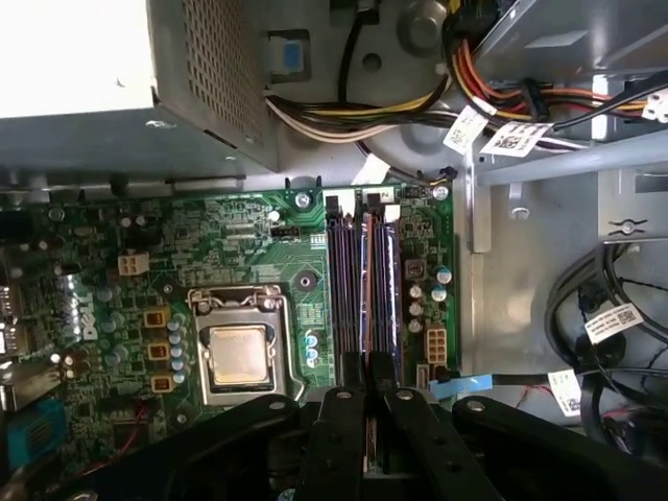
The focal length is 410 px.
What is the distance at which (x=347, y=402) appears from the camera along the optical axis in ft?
0.38

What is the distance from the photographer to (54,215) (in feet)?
0.72

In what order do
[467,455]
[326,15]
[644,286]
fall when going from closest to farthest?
[467,455] → [326,15] → [644,286]

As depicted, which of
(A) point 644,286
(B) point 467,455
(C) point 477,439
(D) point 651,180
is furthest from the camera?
(A) point 644,286

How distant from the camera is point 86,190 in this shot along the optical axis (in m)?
0.22

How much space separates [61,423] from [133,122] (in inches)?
8.70

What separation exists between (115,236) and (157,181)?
0.04m

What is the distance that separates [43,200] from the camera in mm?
220

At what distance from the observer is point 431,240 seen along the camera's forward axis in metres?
0.22

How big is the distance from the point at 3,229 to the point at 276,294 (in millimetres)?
137

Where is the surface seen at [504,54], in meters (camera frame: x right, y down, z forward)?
(0.069, -0.081, 0.165)

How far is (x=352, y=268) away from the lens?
21.6 cm

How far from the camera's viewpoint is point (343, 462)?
81 mm

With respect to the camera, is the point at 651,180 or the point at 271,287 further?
the point at 271,287

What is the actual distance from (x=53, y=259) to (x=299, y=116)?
153mm

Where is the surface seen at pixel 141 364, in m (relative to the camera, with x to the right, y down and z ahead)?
(-0.108, 0.061, 0.228)

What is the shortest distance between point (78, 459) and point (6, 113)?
0.769ft

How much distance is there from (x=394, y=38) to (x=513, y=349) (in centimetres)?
18.9

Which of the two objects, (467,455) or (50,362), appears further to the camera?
(50,362)

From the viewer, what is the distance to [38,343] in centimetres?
22.9

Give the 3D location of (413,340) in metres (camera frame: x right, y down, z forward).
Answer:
(0.042, 0.045, 0.217)

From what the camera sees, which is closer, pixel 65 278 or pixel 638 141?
pixel 638 141

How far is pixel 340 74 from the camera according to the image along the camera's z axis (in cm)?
21.7
